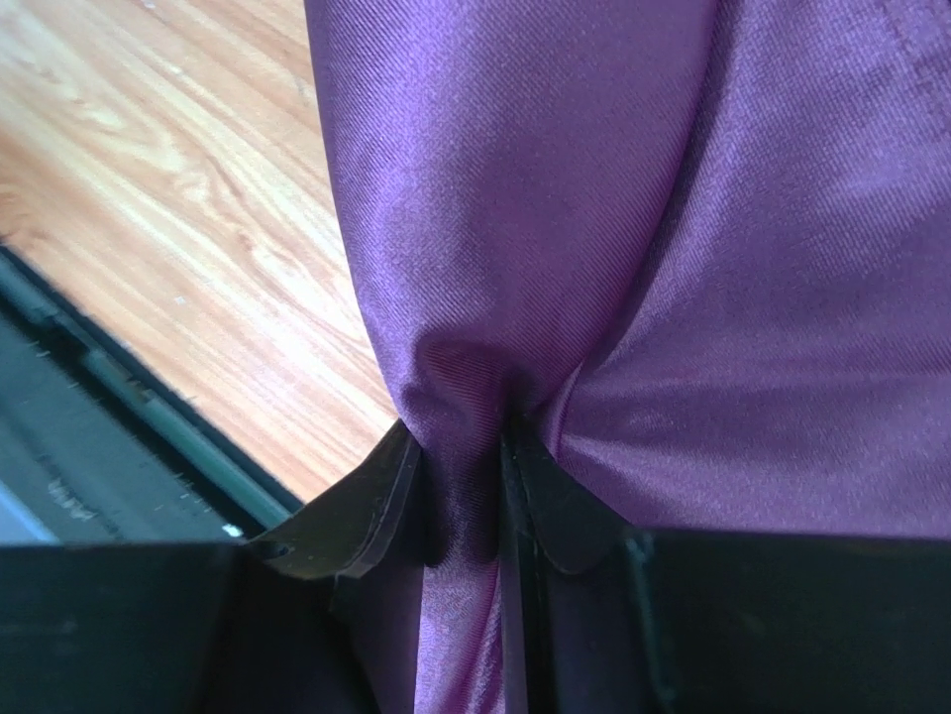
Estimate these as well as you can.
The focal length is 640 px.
> Before grasping the purple cloth at (713,244), does the gripper need to go left? Yes or no?
no
> How far forward, along the gripper's axis, is the purple cloth at (713,244) from the tips of the jaws?
0.5 cm
